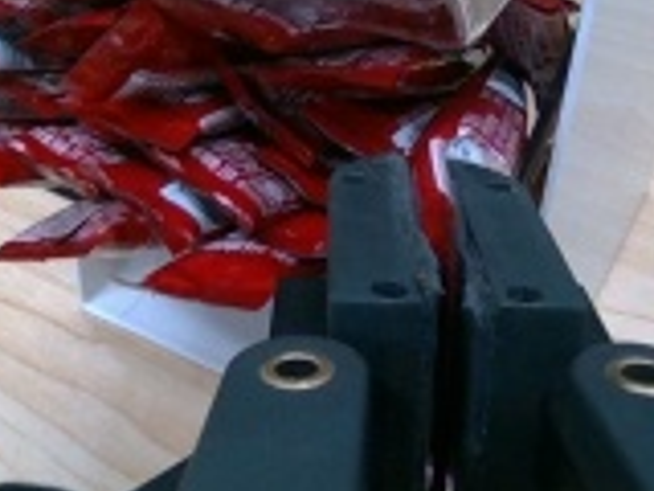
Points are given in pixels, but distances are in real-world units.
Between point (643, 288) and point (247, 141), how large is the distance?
0.463 ft

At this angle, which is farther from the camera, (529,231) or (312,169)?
(312,169)

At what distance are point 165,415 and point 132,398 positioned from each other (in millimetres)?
12

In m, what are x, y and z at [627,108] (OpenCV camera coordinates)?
(0.072, -0.033, 0.210)

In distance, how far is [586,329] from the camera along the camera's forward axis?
79 millimetres

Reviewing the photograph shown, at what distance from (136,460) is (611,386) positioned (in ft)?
0.616

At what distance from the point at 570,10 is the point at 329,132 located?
0.164ft

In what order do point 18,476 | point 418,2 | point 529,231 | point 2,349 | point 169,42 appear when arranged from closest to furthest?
point 529,231 → point 418,2 → point 169,42 → point 18,476 → point 2,349

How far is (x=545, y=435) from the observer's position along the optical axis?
80 millimetres

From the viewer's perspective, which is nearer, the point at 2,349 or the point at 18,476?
the point at 18,476

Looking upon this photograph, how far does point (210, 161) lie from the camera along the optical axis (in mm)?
163

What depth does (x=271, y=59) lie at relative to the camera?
0.148m

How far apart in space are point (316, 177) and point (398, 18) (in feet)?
0.136

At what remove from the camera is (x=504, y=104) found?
15.7cm

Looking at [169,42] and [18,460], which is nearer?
[169,42]

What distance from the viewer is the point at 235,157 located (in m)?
0.167

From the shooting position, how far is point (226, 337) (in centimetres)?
26.2

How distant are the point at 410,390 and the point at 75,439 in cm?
18.5

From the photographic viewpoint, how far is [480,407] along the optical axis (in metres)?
0.080

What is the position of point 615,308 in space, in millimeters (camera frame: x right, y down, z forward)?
(84, 18, 256)

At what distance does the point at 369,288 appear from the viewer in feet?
0.264

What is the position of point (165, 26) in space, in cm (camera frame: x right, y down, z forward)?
(-2.7, -3.6, 14.7)

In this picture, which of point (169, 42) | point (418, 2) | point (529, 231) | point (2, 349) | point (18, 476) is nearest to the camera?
point (529, 231)
